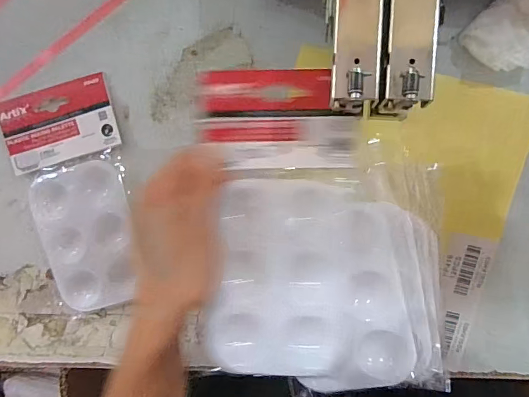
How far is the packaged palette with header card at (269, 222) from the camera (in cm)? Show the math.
Endpoints: (278, 69), (278, 376)
Actual span ≈ 19.6 cm
Span in pixels = 376 - 69 = 307 px
Focal length ≈ 390 px
Distance = focal length · actual span / span in pixels = 390 · 19.6 / 307 = 24.9 cm
